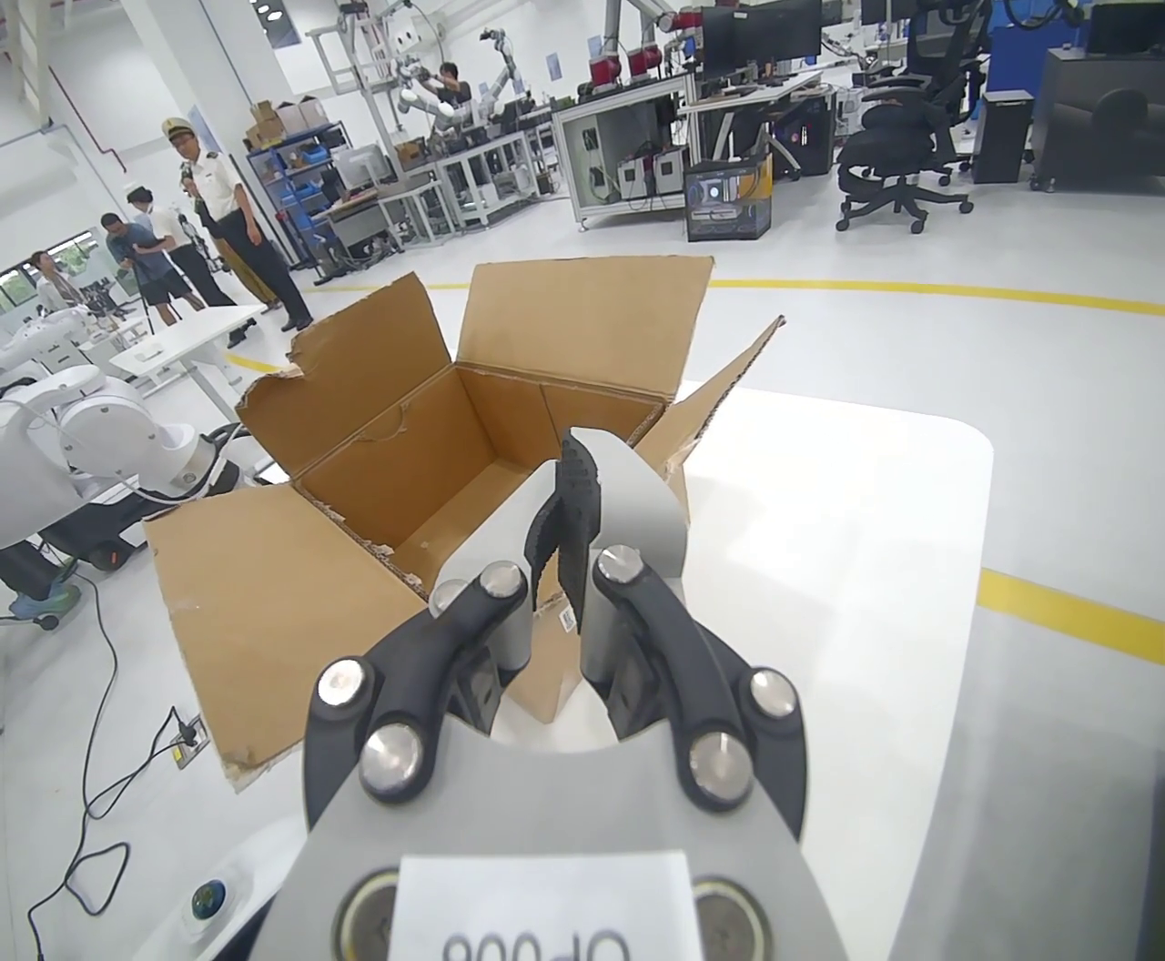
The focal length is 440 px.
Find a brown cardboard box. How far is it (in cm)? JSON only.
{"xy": [402, 445], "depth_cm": 51.7}
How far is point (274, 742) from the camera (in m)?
0.188
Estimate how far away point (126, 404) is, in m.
0.393
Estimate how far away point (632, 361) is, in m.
0.382
